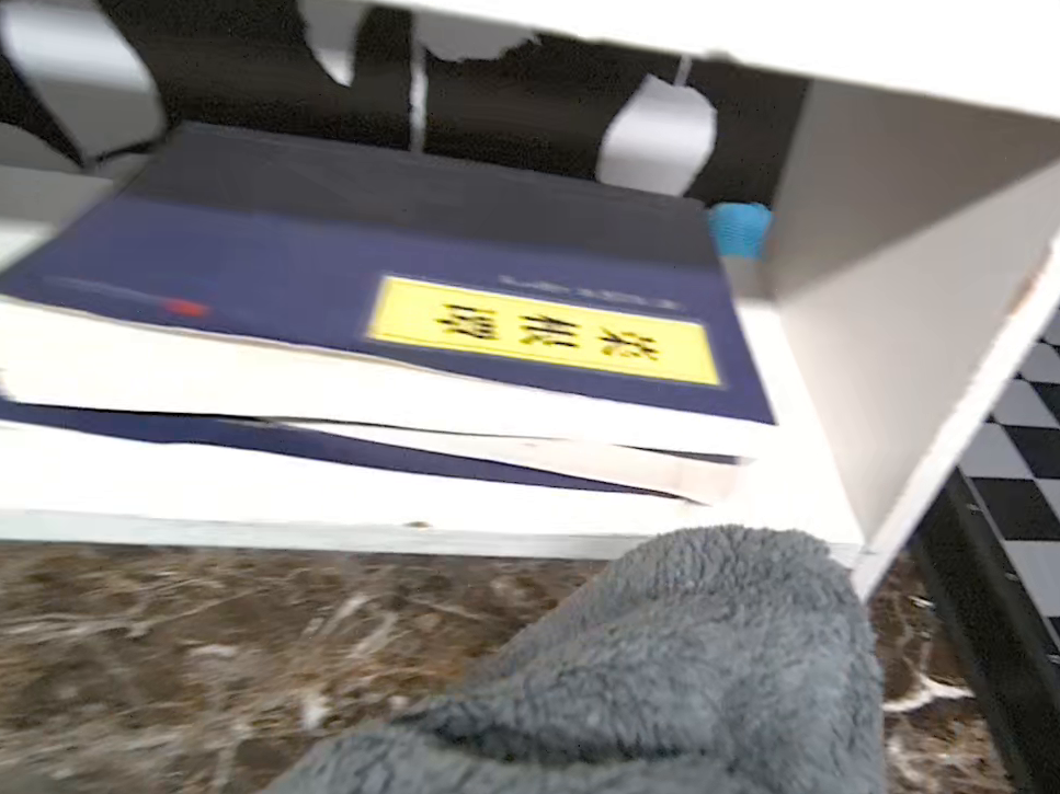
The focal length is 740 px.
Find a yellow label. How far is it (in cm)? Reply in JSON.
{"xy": [453, 318], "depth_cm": 20.0}
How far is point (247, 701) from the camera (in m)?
0.278
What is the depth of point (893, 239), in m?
0.209
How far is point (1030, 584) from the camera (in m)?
0.335
